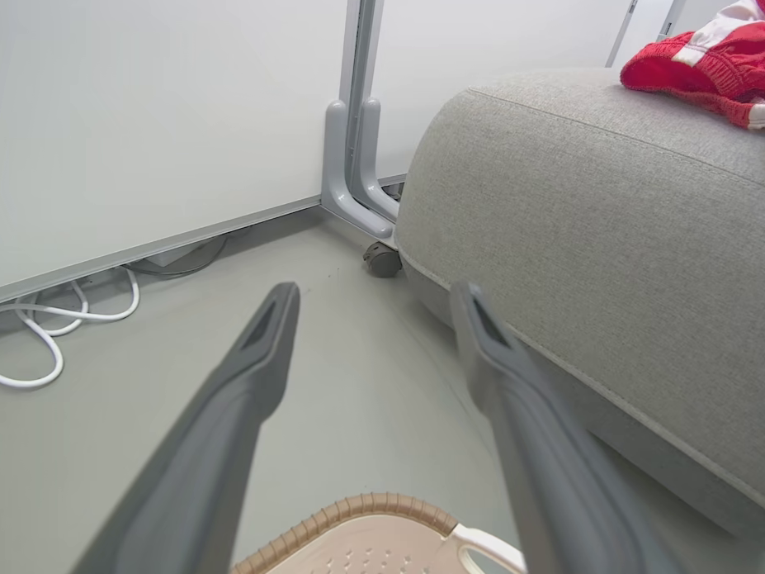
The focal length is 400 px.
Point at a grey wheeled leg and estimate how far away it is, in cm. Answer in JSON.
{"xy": [336, 169], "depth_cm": 70.9}
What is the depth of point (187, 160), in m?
0.517
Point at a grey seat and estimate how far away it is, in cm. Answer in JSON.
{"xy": [643, 251], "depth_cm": 31.7}
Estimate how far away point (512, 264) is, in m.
0.407
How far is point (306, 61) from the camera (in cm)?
57.0
